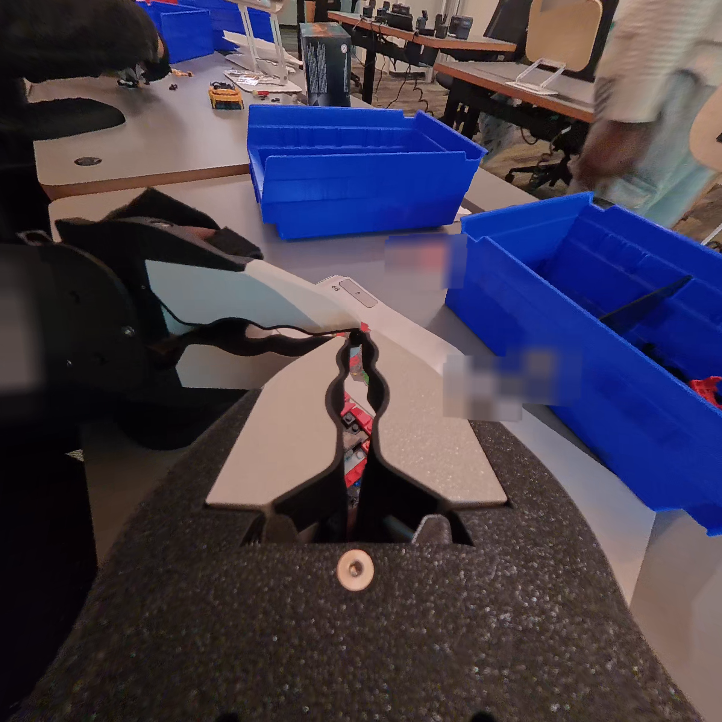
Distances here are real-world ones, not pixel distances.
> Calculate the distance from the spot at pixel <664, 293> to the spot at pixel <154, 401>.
451 millimeters.
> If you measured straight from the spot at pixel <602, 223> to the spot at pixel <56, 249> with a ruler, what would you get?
489 millimeters.
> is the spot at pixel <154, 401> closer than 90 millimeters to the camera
No.
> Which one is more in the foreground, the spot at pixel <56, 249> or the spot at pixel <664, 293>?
The spot at pixel <56, 249>.
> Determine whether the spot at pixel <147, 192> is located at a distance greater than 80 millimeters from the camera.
Yes.
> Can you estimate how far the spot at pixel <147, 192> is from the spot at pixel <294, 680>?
196 millimeters.
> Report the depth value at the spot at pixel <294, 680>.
39 millimeters.
